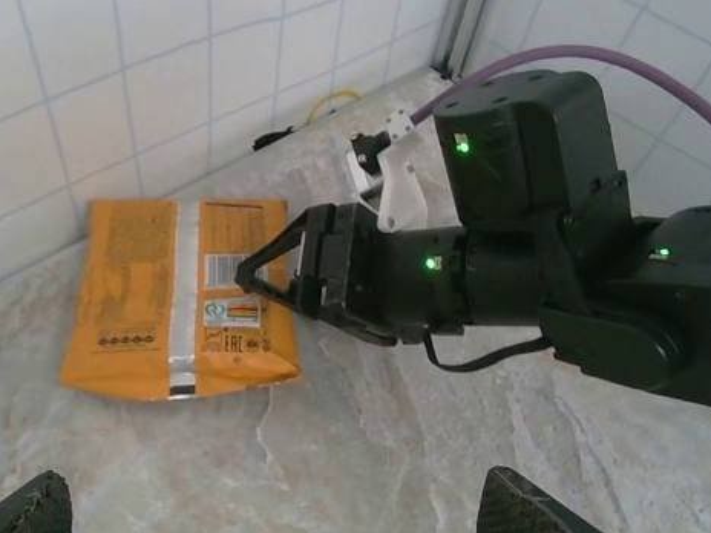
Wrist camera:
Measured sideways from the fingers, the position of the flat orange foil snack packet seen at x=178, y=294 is 6.3 cm left.
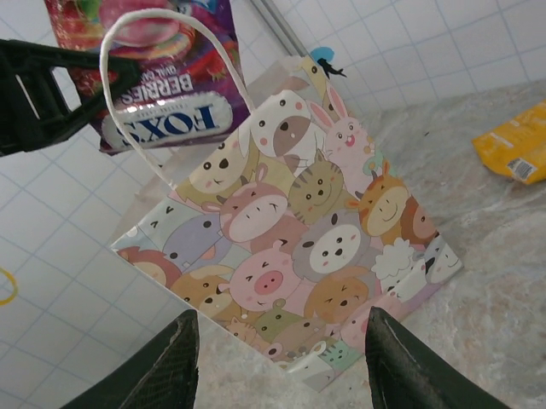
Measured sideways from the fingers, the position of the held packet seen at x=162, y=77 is 8.6 cm left.
